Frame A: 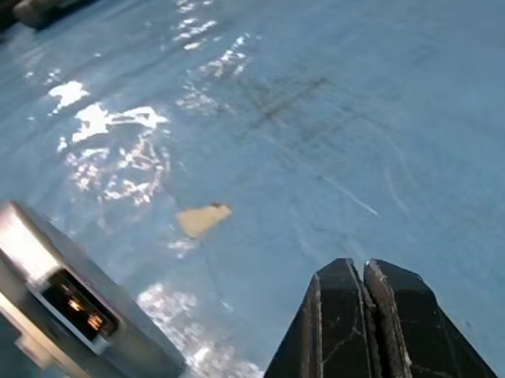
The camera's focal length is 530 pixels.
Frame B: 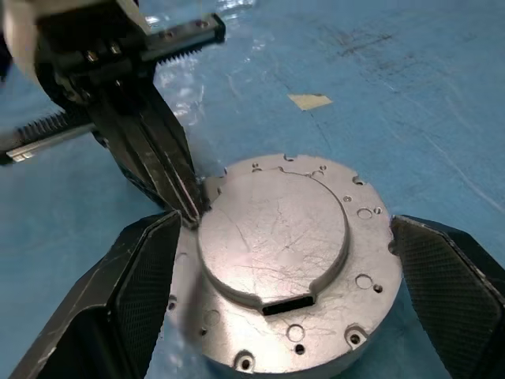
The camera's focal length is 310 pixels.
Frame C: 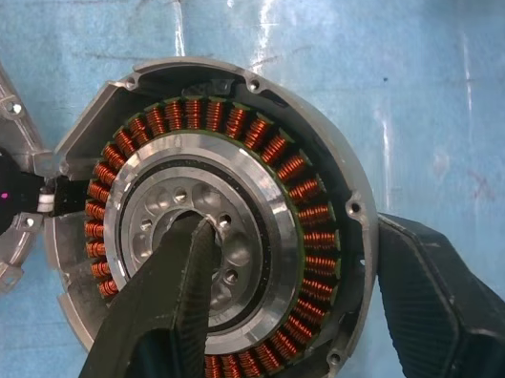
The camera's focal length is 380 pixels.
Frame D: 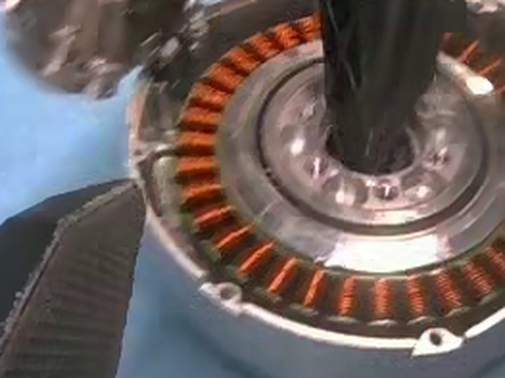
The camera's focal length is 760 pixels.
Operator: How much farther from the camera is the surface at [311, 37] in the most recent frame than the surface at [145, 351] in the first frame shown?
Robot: 0.037 metres
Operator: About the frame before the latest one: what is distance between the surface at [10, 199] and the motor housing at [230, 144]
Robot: 0.065 metres
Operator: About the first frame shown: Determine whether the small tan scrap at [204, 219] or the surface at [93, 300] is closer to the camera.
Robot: The surface at [93, 300]
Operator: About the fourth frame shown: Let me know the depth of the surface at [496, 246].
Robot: 0.127 metres
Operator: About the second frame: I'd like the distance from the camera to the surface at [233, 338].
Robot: 0.094 metres
